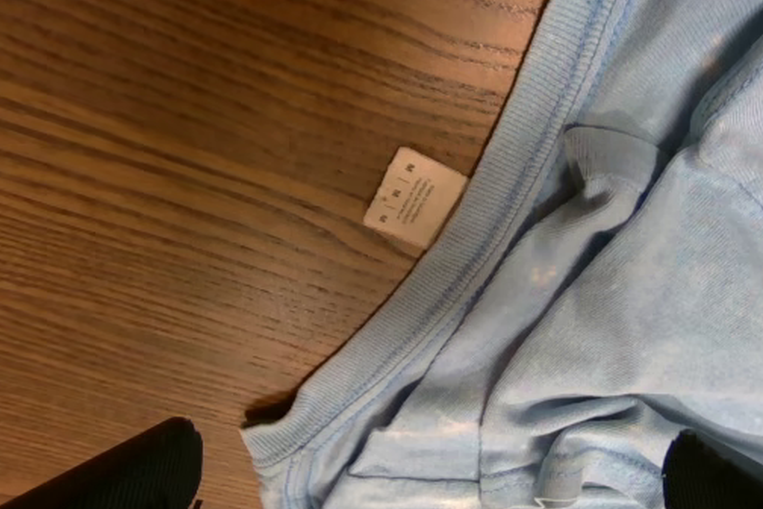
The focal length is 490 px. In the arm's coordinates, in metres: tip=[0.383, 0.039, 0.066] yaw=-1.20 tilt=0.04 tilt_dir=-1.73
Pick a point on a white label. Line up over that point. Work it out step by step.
White label: pixel (423, 187)
Spot straight below the gripper: (425, 274)
Offset right in the image ≈ -0.002 m
Offset up in the image ≈ 0.029 m
Image right, in the arm's axes = (cos(yaw), sin(yaw)) = (cos(-1.20), sin(-1.20)) = (0.362, -0.932)
Image up, in the arm's axes = (-sin(yaw), cos(yaw)) = (0.932, 0.362)
Move = offset right × image right + offset up × image up = -0.002 × (0.362, -0.932) + 0.029 × (0.932, 0.362) = (0.026, 0.012) m
New position = tip + move = (0.383, 0.039) + (0.026, 0.012) = (0.409, 0.051) m
Length of the move = √(0.026² + 0.012²) = 0.029 m
Lined up to begin with (within 0.02 m)? 0.029 ≥ 0.02, so no
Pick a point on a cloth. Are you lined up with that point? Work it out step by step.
Cloth: pixel (662, 287)
Spot straight below the gripper: (425, 274)
Offset right in the image ≈ 0.069 m
Offset up in the image ≈ 0.004 m
Image right, in the arm's axes = (cos(yaw), sin(yaw)) = (cos(-1.20), sin(-1.20)) = (0.362, -0.932)
Image up, in the arm's axes = (-sin(yaw), cos(yaw)) = (0.932, 0.362)
Move = offset right × image right + offset up × image up = 0.069 × (0.362, -0.932) + 0.004 × (0.932, 0.362) = (0.029, -0.063) m
New position = tip + move = (0.383, 0.039) + (0.029, -0.063) = (0.412, -0.024) m
Length of the move = √(0.029² + (-0.063)²) = 0.069 m
Lined up (within 0.02 m)? 0.069 ≥ 0.02, so no
